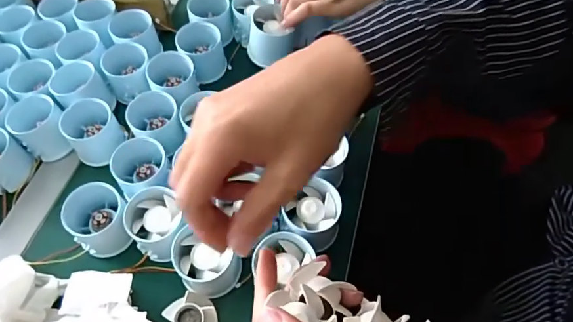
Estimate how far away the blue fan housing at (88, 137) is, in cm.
44.2
